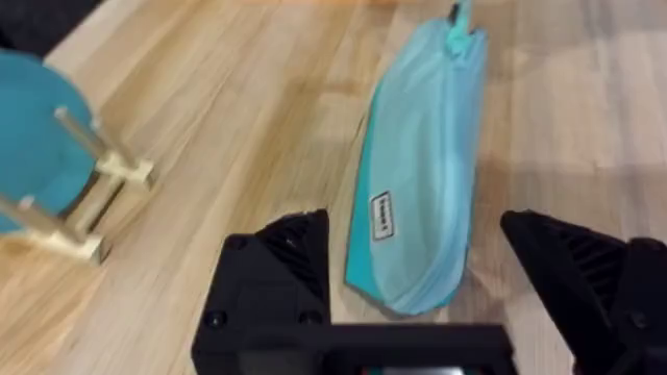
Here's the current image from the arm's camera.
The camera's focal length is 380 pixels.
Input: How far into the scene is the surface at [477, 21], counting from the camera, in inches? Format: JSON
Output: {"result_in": 17.2}
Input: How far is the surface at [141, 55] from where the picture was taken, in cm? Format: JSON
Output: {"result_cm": 38.1}
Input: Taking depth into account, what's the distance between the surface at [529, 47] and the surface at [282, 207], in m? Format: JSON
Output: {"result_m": 0.331}
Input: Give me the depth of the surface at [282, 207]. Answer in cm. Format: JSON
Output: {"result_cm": 30.0}
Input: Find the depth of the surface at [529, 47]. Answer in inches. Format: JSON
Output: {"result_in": 16.4}
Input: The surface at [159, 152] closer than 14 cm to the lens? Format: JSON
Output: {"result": false}
